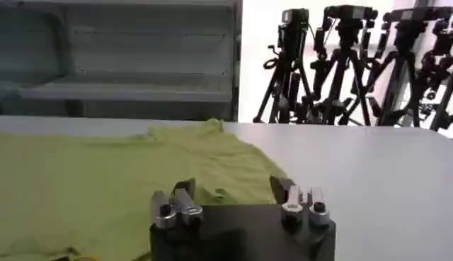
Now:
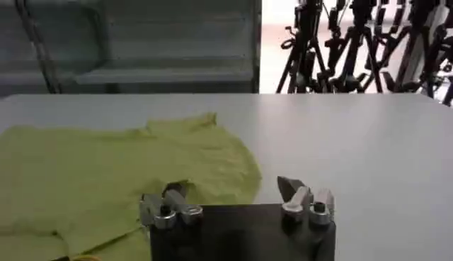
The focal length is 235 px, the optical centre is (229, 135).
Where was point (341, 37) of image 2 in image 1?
[327, 59]
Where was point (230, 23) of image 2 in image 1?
[209, 39]
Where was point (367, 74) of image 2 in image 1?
[352, 99]
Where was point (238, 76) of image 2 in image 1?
[215, 97]
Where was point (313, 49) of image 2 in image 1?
[297, 70]
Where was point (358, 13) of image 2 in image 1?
[344, 35]
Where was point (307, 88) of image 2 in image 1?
[291, 112]
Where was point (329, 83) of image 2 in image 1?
[314, 107]
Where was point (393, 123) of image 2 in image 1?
[408, 170]
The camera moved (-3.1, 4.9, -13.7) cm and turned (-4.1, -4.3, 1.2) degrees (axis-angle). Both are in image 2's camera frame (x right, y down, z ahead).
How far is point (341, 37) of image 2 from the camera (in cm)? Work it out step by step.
In image 1: (327, 59)
Lens distortion: small
Corrected for the turn = (327, 59) rotated by (4.1, 4.3, -1.2) degrees = (350, 34)
Shift in x = 350 - 341 = 9 px, too small to triangulate
Estimated depth ≈ 116.6 cm
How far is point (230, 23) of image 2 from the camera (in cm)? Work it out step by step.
In image 1: (209, 39)
Lens distortion: small
Corrected for the turn = (209, 39) rotated by (4.1, 4.3, -1.2) degrees = (224, 19)
Shift in x = 224 - 230 = -6 px, too small to triangulate
Estimated depth ≈ 134.1 cm
